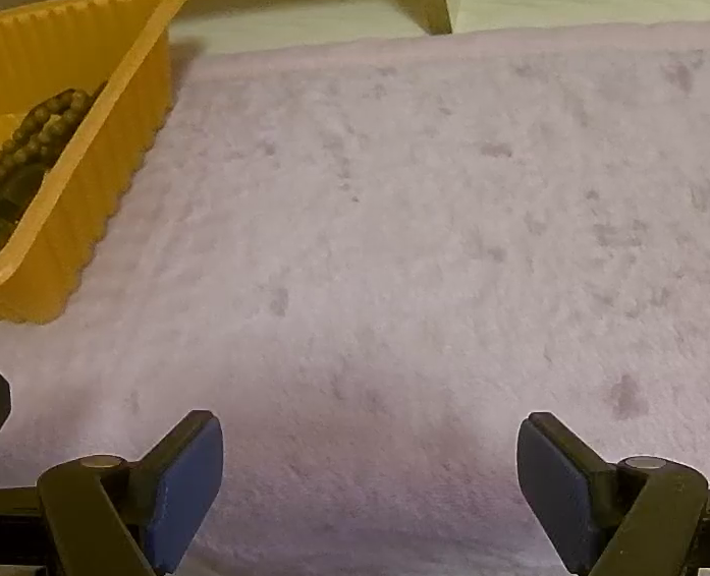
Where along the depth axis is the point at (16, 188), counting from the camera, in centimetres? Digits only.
33.5
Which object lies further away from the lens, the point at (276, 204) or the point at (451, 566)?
point at (276, 204)
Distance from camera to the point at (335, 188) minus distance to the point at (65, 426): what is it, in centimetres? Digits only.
4.7
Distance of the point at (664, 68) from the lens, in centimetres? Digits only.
33.5
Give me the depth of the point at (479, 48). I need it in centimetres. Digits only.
37.8
